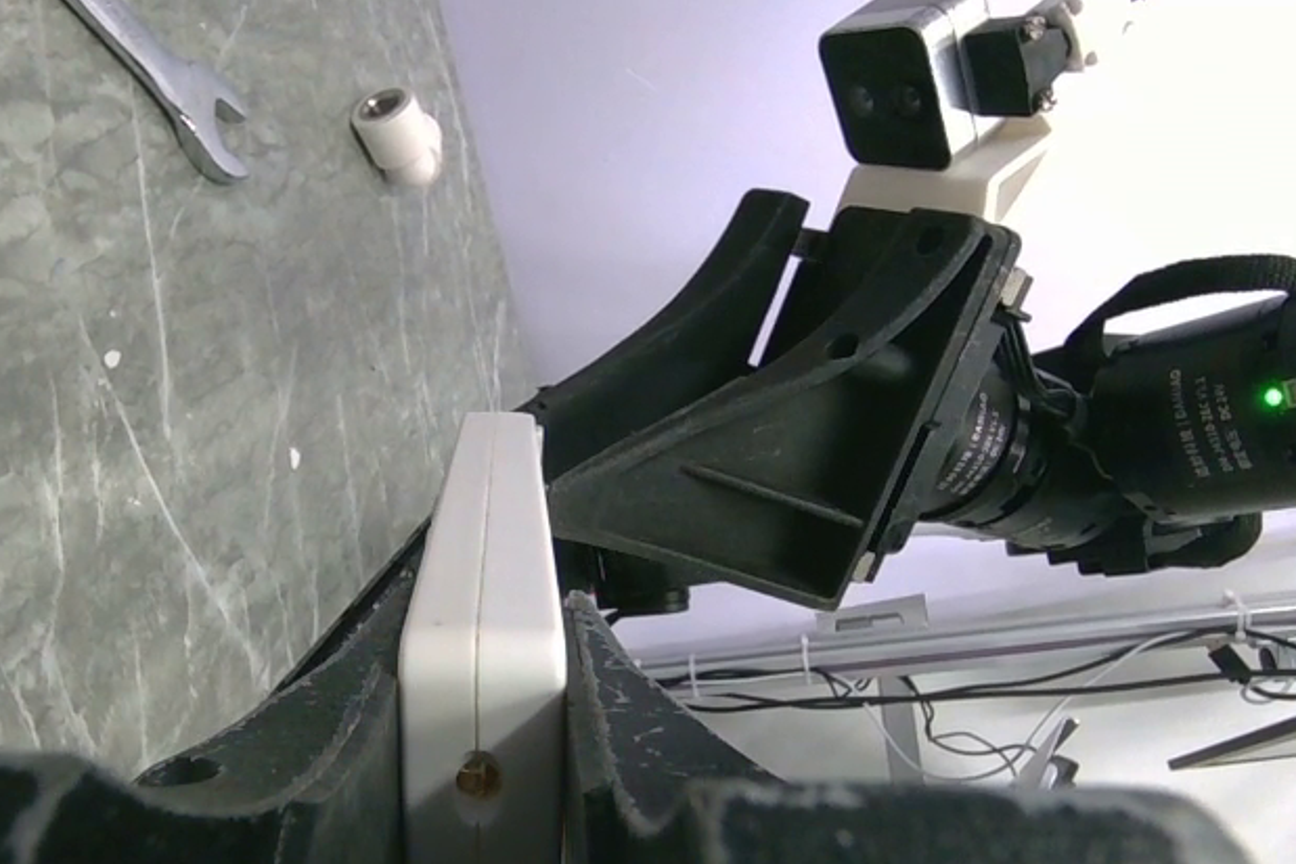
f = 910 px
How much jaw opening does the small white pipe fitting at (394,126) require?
4.0 centimeters

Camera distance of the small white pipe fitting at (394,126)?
49.9 centimeters

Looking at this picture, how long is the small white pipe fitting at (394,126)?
5.7 centimeters

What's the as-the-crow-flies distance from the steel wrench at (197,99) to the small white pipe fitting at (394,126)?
17.0 centimeters

